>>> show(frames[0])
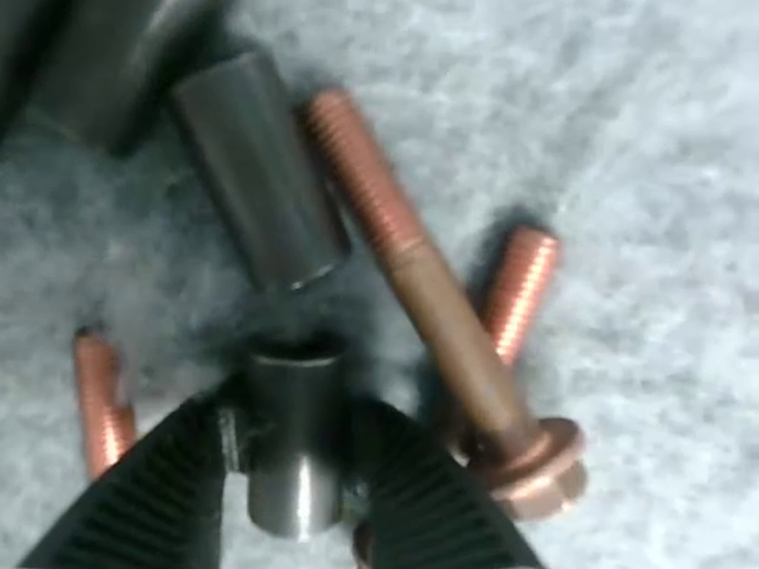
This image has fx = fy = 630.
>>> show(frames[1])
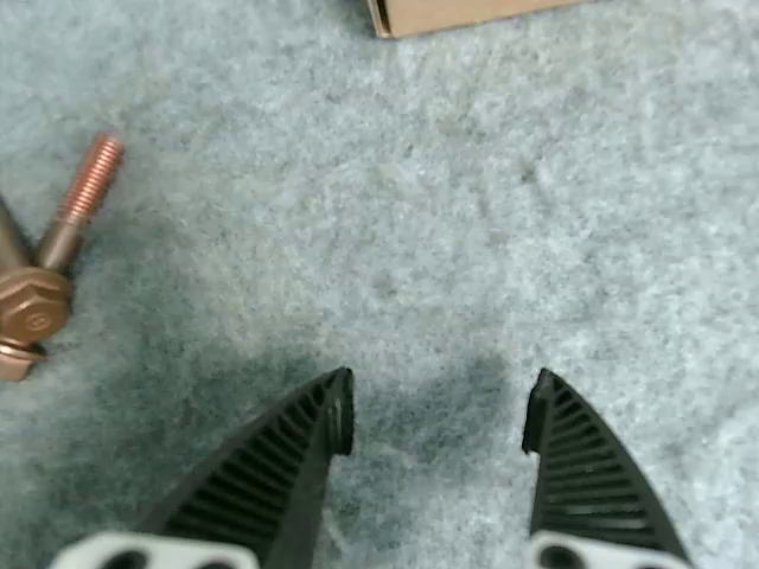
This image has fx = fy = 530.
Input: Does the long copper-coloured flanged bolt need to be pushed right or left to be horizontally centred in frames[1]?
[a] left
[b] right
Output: b
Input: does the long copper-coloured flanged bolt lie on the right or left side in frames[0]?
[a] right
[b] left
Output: a
